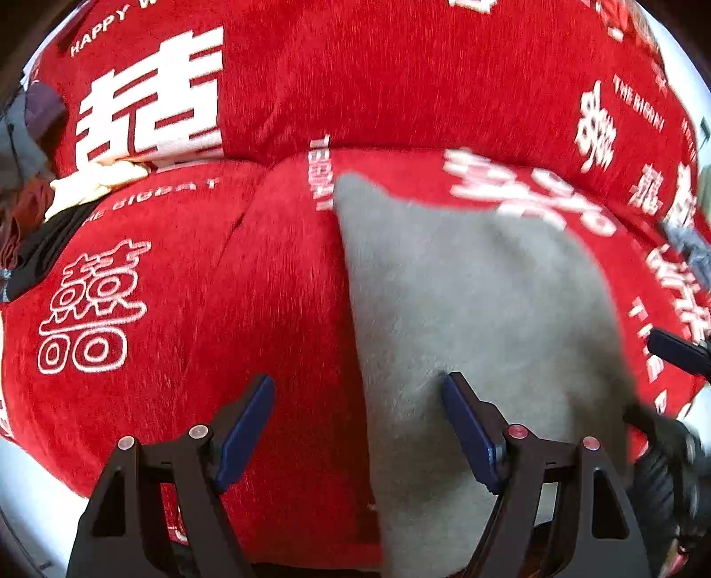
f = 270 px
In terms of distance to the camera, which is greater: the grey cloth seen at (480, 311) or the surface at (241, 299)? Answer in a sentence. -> From the camera's viewpoint, the farther of the grey cloth seen at (480, 311) and the surface at (241, 299) is the surface at (241, 299).
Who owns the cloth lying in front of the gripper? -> The photo can't tell.
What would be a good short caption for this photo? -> Robot grippers over cloth on red fabric
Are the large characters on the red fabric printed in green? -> No, the large characters on the red fabric are white.
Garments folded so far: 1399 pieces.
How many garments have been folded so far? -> So far, 1399 pieces have been folded.
